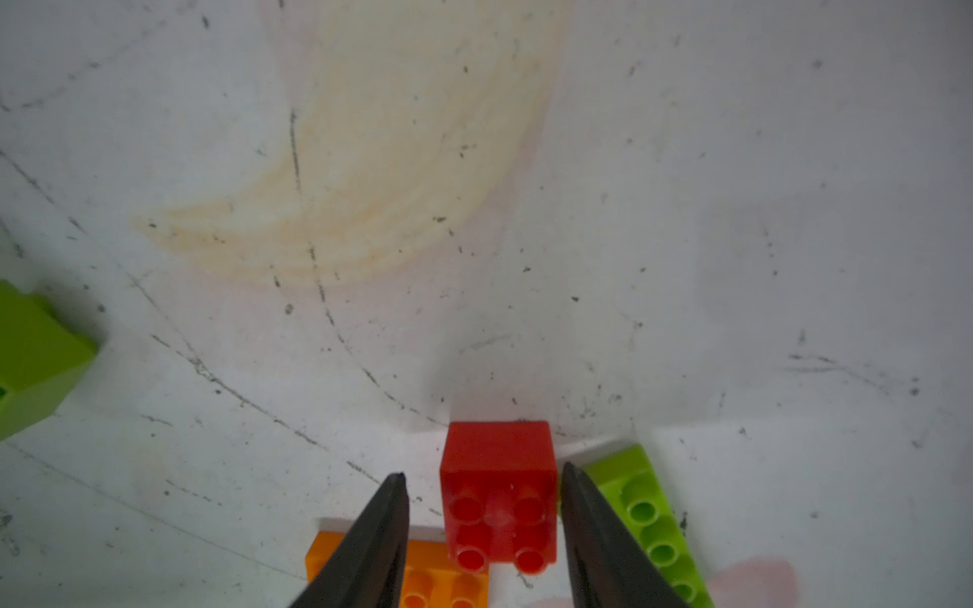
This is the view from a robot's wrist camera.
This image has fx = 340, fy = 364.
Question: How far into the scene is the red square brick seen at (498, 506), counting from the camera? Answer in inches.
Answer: 3.5 inches

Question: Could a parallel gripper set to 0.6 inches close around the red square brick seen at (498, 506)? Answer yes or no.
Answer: no

